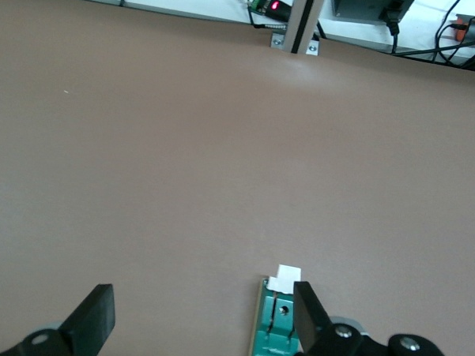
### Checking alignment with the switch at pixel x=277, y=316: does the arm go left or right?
right

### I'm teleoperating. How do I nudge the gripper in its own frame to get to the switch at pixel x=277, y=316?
right by 6.0 cm; down by 8.6 cm; forward by 12.1 cm

